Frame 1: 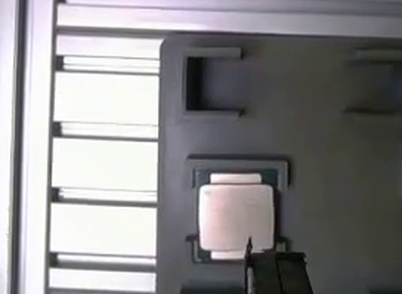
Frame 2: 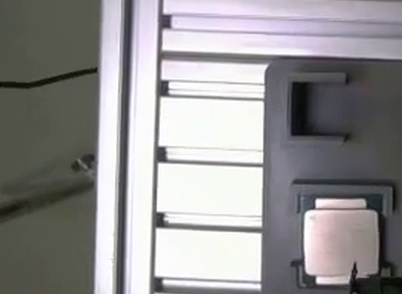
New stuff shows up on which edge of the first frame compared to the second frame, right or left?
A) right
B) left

A)

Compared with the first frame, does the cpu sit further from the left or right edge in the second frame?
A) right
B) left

B)

